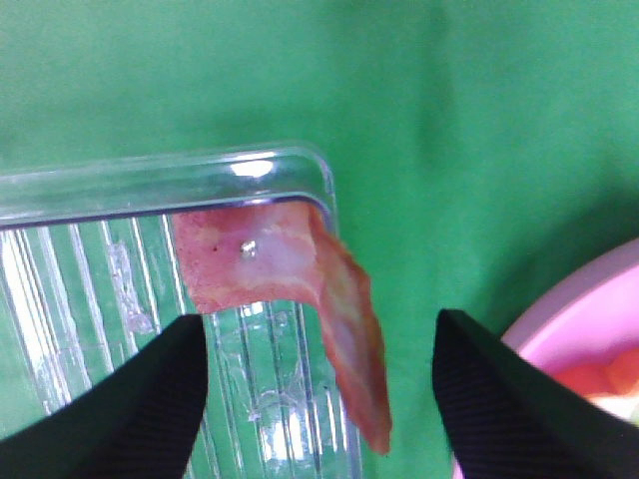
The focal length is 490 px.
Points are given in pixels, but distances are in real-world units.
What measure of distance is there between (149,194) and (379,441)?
8.4 cm

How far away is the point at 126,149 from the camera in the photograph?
17.4 cm

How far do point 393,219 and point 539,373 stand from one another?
0.098 m

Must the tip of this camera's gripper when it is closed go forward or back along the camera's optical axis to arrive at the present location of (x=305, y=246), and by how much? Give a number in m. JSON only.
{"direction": "forward", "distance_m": 0.056}

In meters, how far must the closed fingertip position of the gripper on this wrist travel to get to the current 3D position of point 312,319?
0.073

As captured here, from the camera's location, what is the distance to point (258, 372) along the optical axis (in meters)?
0.201

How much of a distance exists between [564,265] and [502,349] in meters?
0.107

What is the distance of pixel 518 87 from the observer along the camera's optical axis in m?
0.169

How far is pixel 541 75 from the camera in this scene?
168 mm

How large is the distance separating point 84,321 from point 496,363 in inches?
6.36

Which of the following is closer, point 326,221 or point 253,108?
point 326,221

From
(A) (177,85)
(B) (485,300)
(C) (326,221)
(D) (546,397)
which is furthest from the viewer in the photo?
(B) (485,300)

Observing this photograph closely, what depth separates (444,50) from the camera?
165 mm

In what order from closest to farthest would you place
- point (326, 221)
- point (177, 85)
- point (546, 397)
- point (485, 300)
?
point (546, 397), point (326, 221), point (177, 85), point (485, 300)

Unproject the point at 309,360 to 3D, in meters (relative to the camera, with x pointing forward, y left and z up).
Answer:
(0.199, 0.003, -0.058)

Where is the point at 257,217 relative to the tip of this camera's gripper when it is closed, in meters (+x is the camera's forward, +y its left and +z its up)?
(0.057, 0.022, 0.032)

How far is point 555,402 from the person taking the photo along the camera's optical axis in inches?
3.08

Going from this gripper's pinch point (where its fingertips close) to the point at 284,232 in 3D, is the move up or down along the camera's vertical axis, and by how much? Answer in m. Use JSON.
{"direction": "up", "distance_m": 0.026}

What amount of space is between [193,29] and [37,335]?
0.132 meters

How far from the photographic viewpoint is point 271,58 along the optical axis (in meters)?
0.166

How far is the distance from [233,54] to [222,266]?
76 mm

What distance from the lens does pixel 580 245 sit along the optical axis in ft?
0.606

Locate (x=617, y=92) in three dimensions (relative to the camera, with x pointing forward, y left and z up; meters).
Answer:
(0.169, -0.102, 0.043)

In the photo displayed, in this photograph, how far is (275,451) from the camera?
211mm

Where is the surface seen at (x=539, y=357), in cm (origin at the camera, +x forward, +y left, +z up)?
(18.5, -8.3, -5.2)

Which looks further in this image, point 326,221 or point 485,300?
point 485,300

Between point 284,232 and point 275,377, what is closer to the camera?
point 284,232
